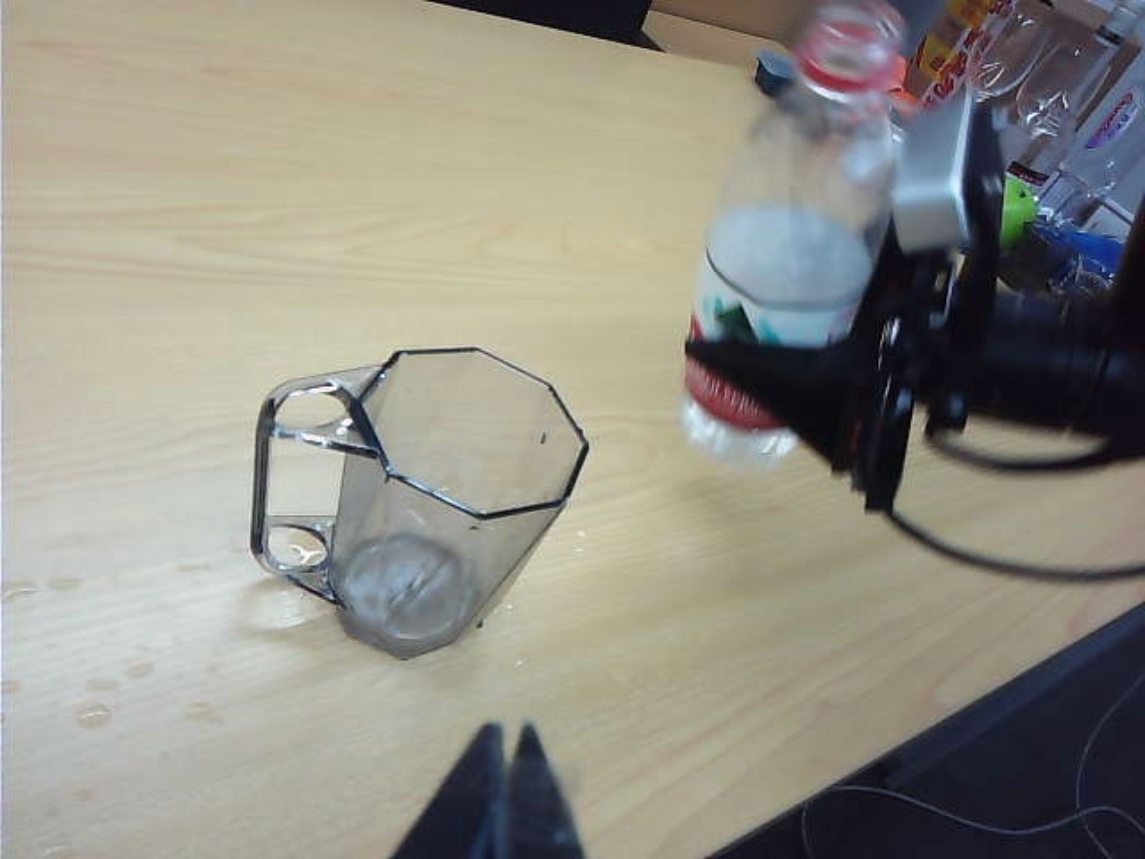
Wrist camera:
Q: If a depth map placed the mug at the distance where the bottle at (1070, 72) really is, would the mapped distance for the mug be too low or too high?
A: too high
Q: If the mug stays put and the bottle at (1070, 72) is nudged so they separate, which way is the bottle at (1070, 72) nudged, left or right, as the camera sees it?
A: right
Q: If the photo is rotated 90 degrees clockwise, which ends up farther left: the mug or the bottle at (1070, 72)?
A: the mug
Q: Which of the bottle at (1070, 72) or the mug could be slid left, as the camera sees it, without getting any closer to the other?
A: the mug
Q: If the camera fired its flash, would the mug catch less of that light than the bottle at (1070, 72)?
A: no
